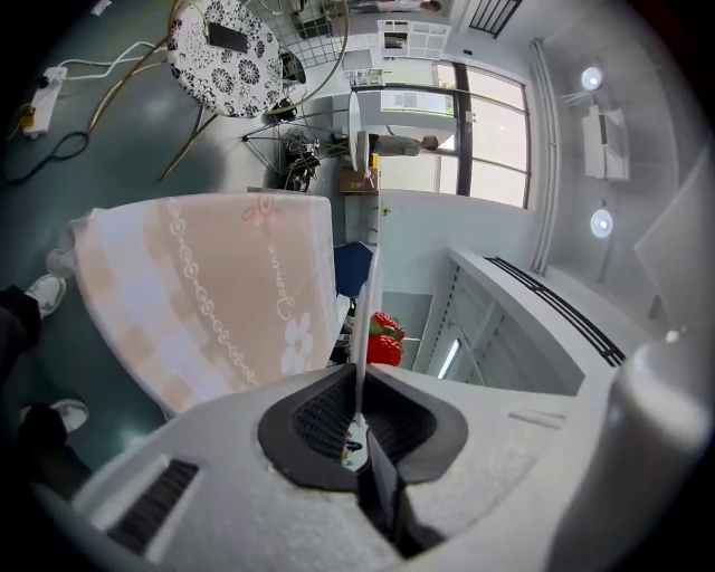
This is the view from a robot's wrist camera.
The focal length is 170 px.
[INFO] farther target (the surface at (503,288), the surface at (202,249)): the surface at (503,288)
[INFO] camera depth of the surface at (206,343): 0.16 meters
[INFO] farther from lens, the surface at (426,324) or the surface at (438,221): the surface at (426,324)
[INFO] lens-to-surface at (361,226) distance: 3.51 meters
